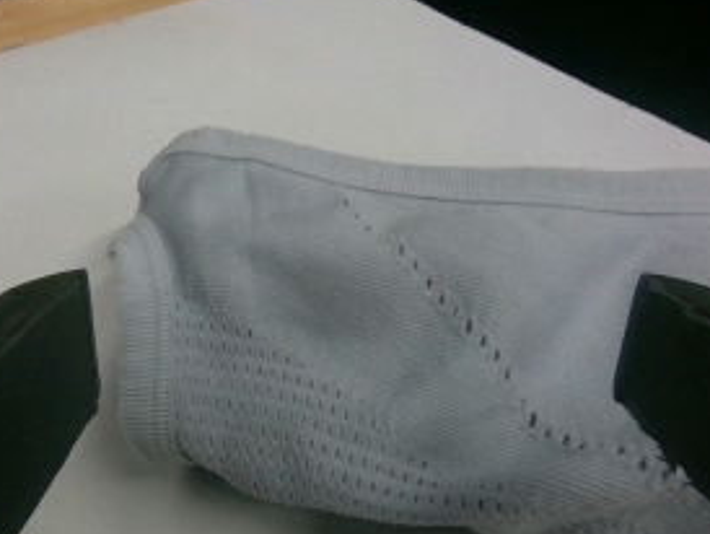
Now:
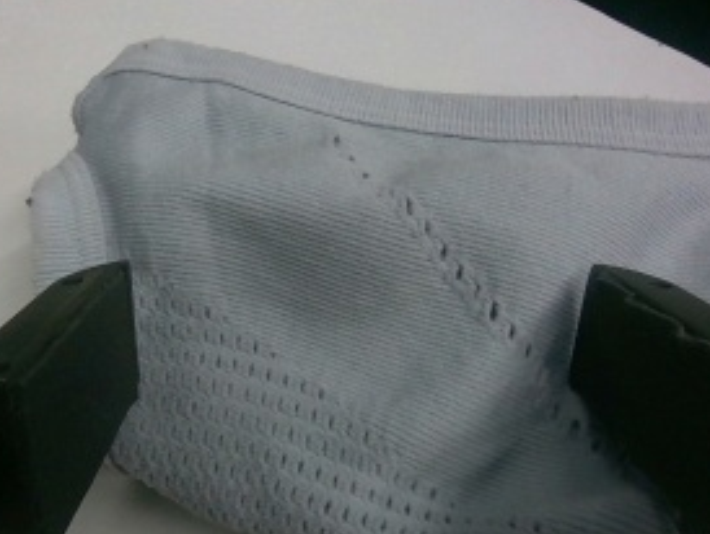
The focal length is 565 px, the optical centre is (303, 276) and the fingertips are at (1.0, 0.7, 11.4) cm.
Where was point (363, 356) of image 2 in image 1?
[370, 364]
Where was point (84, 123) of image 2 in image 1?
[149, 193]
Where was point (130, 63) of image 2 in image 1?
[184, 147]
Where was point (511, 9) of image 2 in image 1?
[496, 78]
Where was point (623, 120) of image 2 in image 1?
[564, 185]
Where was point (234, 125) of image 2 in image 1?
[267, 193]
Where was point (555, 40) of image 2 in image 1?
[534, 105]
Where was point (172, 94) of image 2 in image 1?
[218, 170]
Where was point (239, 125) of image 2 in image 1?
[271, 193]
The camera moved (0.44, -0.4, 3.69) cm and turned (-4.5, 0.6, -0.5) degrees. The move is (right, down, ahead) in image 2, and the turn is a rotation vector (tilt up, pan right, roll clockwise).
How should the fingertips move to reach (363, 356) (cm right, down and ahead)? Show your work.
In image 1: (370, 364)
Lens distortion: small
Corrected for the turn = (370, 364) rotated by (4.5, -0.6, 0.5) degrees = (363, 319)
Shift in y = 319 − 356 = -37 px
Pixels from centre = 319 − 276 = 43 px
Depth = (focal length × move down − pixels from centre × move ahead) / shift = (565 × (-0.4) − 43 × 3.69) / (-37) = (-226 − 158.67) / (-37) = -384.67 / (-37) = 10.4 cm
Right of the camera = (x − centre x) × depth / focal length = (363 − 303) × 10.4 / 565 = 1.1 cm
Down from the camera = (y − centre y) × depth / focal length = (356 − 276) × 10.4 / 565 = 1.5 cm
From the fingertips = (right, down, depth) − fingertips = (1.1, 1.5, 10.4) − (1.0, 0.7, 11.4) = (0.1, 0.8, -1.0) cm
Would closing now pinch that exact spot? yes
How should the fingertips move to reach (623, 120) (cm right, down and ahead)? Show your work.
In image 1: (564, 185)
Lens distortion: small
Corrected for the turn = (564, 185) rotated by (4.5, -0.6, 0.5) degrees = (562, 142)
Shift in x = 562 − 623 = -61 px
Pixels from centre = 562 − 303 = 259 px
Depth = (focal length × move right − pixels from centre × move ahead) / shift = (565 × 0.44 − 259 × 3.69) / (-61) = (248.6 − 955.71) / (-61) = -707.11 / (-61) = 11.6 cm
Right of the camera = (x − centre x) × depth / focal length = (623 − 303) × 11.6 / 565 = 6.6 cm
Down from the camera = (y − centre y) × depth / focal length = (120 − 276) × 11.6 / 565 = -3.2 cm
From the fingertips = (right, down, depth) − fingertips = (6.6, -3.2, 11.6) − (1.0, 0.7, 11.4) = (5.6, -3.9, 0.2) cm
Would closing now pinch that exact spot? no
